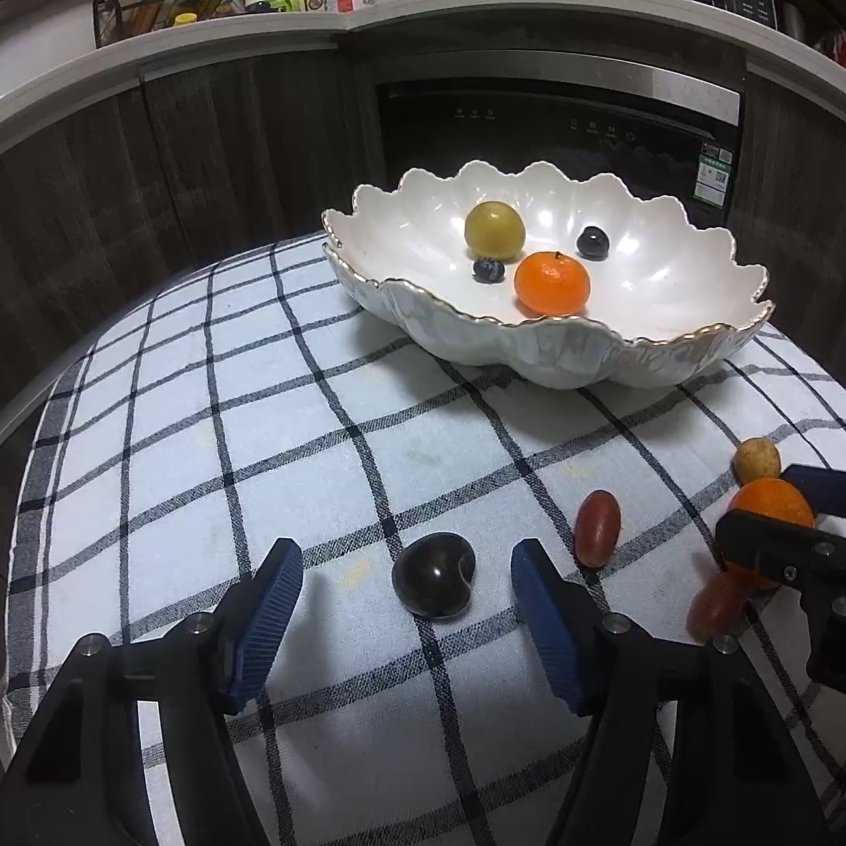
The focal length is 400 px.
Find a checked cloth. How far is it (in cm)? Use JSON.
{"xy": [249, 409], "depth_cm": 20.5}
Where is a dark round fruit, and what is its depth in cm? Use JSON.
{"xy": [434, 571], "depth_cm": 11.9}
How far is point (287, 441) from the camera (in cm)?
18.8
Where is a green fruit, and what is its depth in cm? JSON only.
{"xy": [495, 233], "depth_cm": 26.2}
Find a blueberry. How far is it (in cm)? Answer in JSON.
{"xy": [488, 271], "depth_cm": 25.5}
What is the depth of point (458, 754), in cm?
9.6
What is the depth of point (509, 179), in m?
0.299
